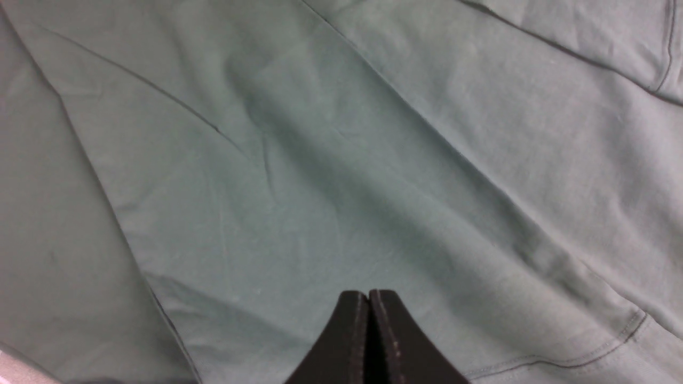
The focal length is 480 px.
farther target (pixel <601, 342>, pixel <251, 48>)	Pixel <251, 48>.
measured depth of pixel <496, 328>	25.3 cm.
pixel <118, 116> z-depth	30.1 cm.
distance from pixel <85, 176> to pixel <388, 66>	19.5 cm.
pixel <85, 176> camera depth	29.2 cm.
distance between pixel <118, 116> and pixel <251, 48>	9.2 cm.
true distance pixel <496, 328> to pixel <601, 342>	5.2 cm.
